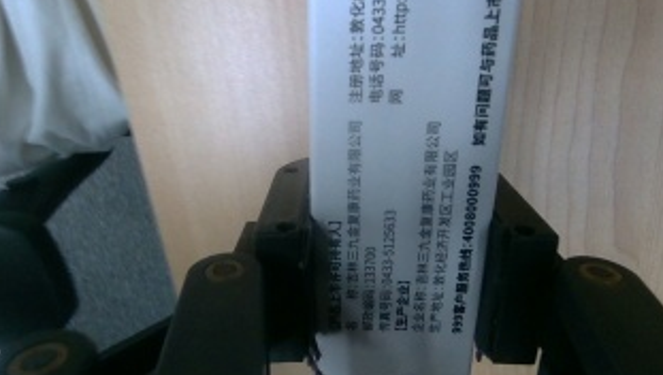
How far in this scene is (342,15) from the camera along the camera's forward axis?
0.068 meters

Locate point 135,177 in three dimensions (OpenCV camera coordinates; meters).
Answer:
(-0.403, -0.020, 0.957)

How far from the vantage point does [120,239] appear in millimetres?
1028

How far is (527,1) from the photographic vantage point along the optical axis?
0.197 metres

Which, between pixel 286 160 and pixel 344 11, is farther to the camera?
pixel 286 160

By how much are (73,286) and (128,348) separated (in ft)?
0.879

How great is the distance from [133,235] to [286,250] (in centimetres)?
103.8

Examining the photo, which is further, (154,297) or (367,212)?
(154,297)

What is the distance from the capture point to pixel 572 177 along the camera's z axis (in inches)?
8.95

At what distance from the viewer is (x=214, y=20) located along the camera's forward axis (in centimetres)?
21.5

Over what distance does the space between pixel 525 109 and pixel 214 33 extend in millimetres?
151

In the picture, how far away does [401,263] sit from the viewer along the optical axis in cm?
8.2

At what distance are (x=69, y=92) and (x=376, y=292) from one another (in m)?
0.266

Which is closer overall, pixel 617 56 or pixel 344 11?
pixel 344 11

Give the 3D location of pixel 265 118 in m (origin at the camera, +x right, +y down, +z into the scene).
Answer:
(-0.033, -0.035, 0.231)

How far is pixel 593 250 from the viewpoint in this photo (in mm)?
242

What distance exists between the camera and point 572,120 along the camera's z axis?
0.708 feet

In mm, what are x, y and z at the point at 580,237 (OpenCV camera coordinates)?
(130, 26, 239)

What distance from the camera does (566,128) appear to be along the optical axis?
0.218 metres

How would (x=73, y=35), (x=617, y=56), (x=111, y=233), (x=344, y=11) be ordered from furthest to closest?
(x=111, y=233)
(x=73, y=35)
(x=617, y=56)
(x=344, y=11)

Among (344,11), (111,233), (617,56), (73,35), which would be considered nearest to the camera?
(344,11)

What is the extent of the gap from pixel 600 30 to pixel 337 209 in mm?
182
